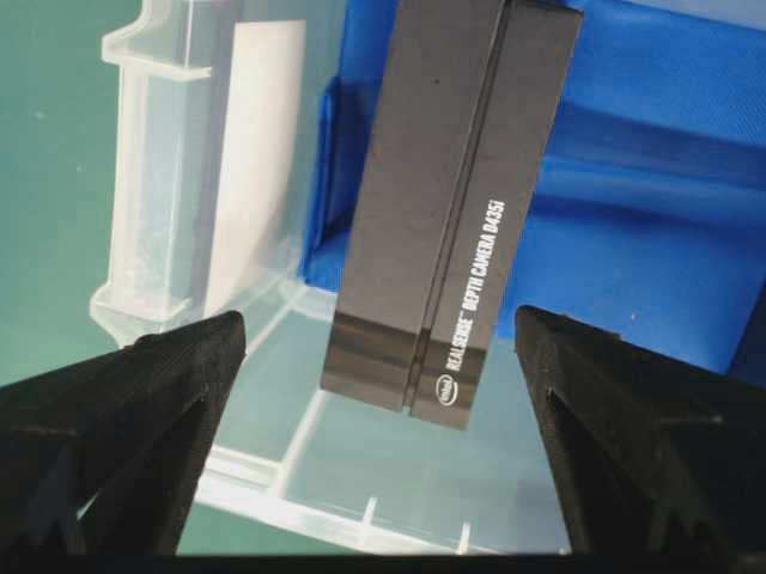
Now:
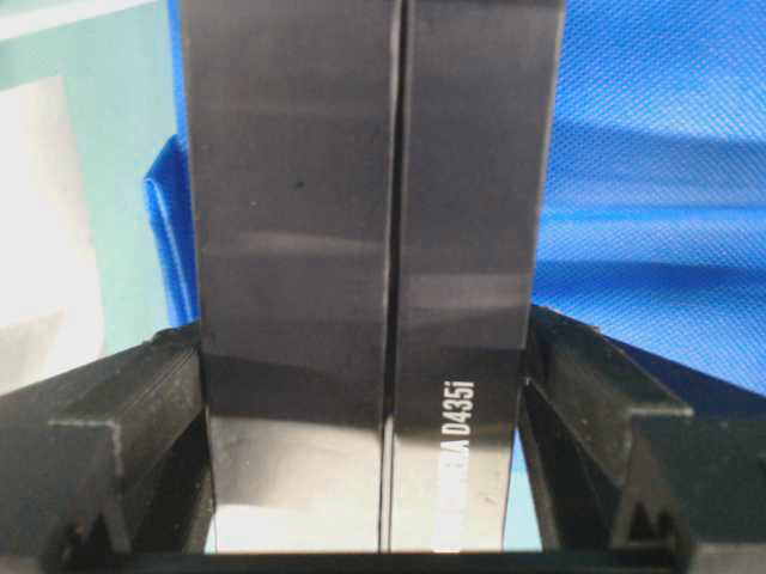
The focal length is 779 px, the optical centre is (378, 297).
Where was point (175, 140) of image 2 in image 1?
[339, 78]
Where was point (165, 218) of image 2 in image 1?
[329, 121]
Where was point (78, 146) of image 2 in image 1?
[303, 62]
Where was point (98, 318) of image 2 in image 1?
[287, 168]
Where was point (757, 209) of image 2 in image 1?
[686, 176]
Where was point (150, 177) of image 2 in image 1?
[326, 94]
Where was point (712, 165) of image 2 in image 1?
[663, 144]
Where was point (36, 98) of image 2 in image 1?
[297, 29]
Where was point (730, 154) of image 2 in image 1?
[674, 139]
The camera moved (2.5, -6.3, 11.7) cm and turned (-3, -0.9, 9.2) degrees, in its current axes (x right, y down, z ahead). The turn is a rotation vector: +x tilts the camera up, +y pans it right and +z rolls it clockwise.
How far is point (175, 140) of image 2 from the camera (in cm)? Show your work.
In image 1: (339, 78)
Lens distortion: small
Without the rotation = (339, 78) rotated by (3, 0.9, -9.2) degrees = (312, 42)
Disparity in x = 312 - 175 = 137 px
Pixels from centre = 312 - 378 = -66 px
Depth = (focal length * move right - pixels from centre * move ahead) / disparity = (779 * 2.5 - (-66) * 11.7) / 137 = (1947.5 - (-772.2)) / 137 = 2719.7 / 137 = 19.9 cm
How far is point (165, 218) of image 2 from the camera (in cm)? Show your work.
In image 1: (329, 121)
Lens distortion: small
Without the rotation = (329, 121) rotated by (3, 0.9, -9.2) degrees = (310, 87)
Disparity in x = 310 - 165 = 145 px
Pixels from centre = 310 - 378 = -68 px
Depth = (focal length * move right - pixels from centre * move ahead) / disparity = (779 * 2.5 - (-68) * 11.7) / 145 = (1947.5 - (-795.6)) / 145 = 2743.1 / 145 = 18.9 cm
